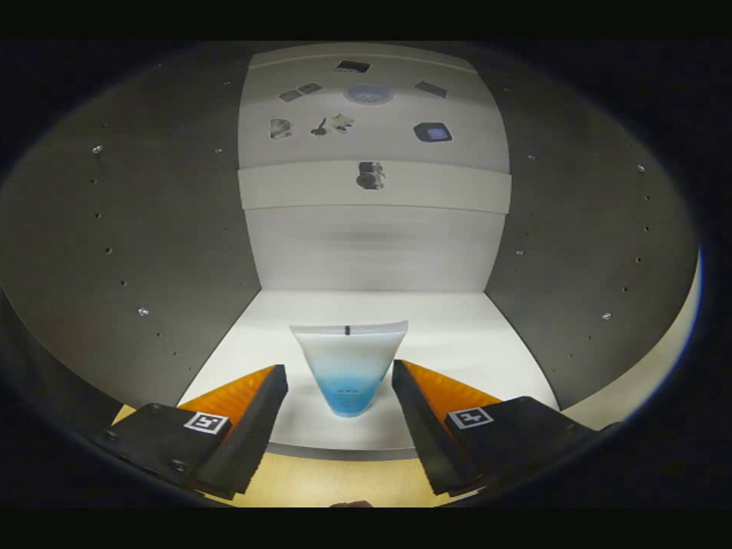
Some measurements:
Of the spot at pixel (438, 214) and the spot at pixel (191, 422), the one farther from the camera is the spot at pixel (438, 214).
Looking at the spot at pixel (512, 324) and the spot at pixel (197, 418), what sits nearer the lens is the spot at pixel (197, 418).
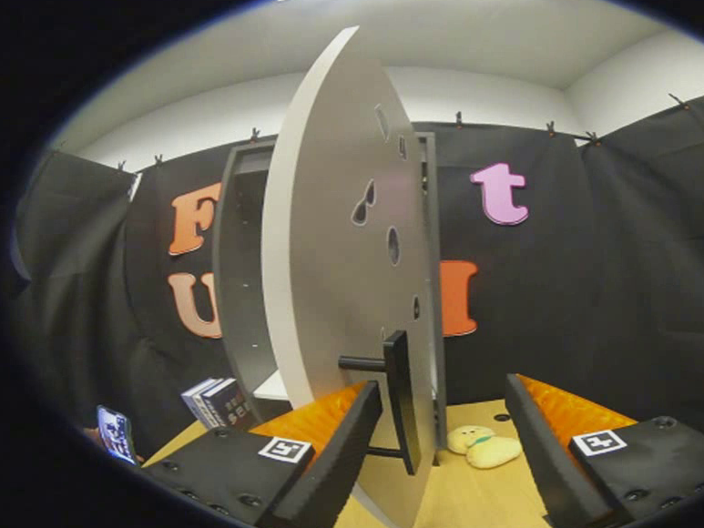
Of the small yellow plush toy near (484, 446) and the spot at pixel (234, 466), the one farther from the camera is the small yellow plush toy near (484, 446).
